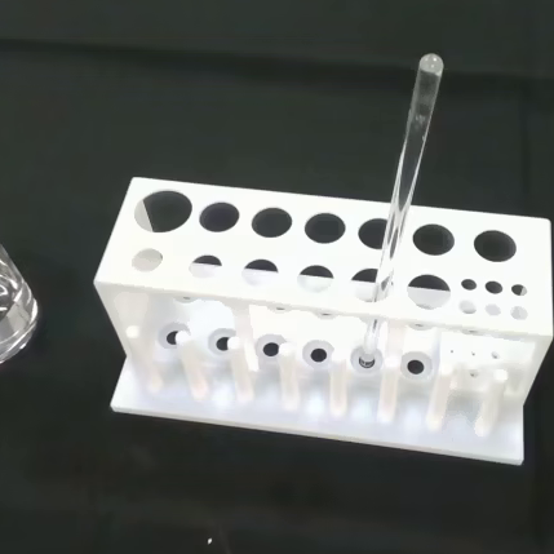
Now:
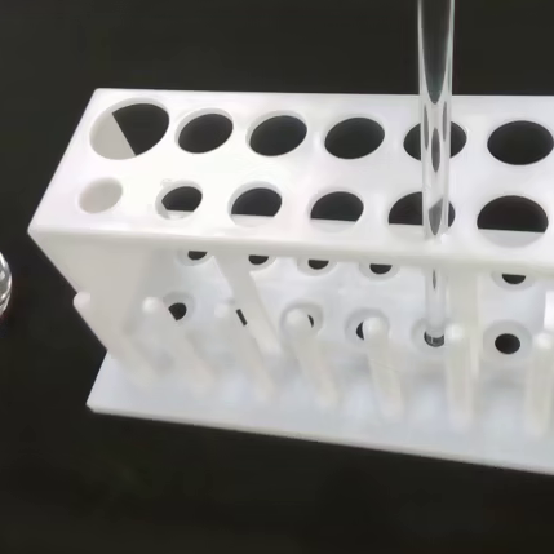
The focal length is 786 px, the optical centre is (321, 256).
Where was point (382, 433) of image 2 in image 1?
[331, 427]
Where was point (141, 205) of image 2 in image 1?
[177, 268]
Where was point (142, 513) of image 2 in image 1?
[159, 484]
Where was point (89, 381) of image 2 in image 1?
[110, 388]
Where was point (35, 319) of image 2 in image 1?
[59, 341]
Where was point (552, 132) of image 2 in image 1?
[453, 233]
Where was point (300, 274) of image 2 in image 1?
[268, 312]
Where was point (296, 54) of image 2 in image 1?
[256, 137]
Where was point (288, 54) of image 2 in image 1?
[250, 137]
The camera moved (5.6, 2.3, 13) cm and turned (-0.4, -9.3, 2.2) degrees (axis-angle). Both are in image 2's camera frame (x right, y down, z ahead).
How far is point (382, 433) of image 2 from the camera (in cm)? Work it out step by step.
Same point in image 1: (331, 427)
Lens distortion: small
Without the rotation = (331, 427) rotated by (0.4, 9.3, -2.2) degrees = (466, 421)
Shift in x = 466 − 382 = 84 px
Pixels from centre = 466 − 321 = 145 px
Depth = (focal length × move right − pixels from centre × move ahead) ÷ shift = (786 × 5.6 − 145 × 13) ÷ 84 = (4401.6 − 1885) ÷ 84 = 2516.6 ÷ 84 = 30.0 cm
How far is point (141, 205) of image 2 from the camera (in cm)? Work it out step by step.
Same point in image 1: (177, 268)
Lens distortion: small
Without the rotation = (177, 268) rotated by (0.4, 9.3, -2.2) degrees = (307, 265)
Shift in x = 307 − 141 = 166 px
Pixels from centre = 307 − 321 = -14 px
Depth = (focal length × move right − pixels from centre × move ahead) ÷ shift = (786 × 5.6 − (-14) × 13) ÷ 166 = (4401.6 − (-182)) ÷ 166 = 4583.6 ÷ 166 = 27.6 cm
